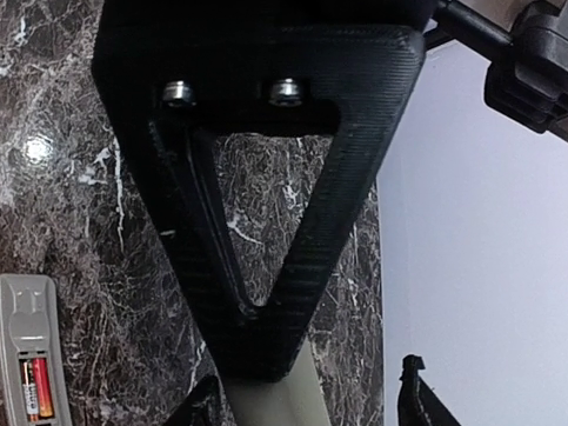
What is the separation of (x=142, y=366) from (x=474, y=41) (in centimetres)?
33.8

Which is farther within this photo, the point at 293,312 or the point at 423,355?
the point at 423,355

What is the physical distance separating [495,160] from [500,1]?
0.636 m

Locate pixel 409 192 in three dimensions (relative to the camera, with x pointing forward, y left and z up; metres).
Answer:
(0.734, -0.237, 0.038)

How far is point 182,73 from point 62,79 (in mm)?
317

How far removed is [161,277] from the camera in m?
0.357

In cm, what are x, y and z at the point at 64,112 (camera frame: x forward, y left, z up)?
(31.2, 19.5, 8.5)

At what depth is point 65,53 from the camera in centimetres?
31.9

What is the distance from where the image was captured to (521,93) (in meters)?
0.079

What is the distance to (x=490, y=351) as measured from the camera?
1.775ft

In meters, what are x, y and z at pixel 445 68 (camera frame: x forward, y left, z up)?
(0.766, -0.340, 0.303)

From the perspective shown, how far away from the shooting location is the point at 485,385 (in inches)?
20.77

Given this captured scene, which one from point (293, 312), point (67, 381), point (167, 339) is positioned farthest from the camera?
point (167, 339)

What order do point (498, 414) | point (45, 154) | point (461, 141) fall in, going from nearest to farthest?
1. point (45, 154)
2. point (498, 414)
3. point (461, 141)

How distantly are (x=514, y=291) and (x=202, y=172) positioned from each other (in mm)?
605

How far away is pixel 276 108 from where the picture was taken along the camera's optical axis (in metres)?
0.080

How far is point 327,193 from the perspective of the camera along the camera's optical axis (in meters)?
0.075

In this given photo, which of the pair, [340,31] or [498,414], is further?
[498,414]

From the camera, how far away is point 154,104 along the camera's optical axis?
75mm

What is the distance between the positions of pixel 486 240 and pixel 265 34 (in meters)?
0.640

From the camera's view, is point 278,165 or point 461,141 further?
point 461,141

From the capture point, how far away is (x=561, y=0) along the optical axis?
0.069 metres

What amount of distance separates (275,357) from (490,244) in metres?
0.615
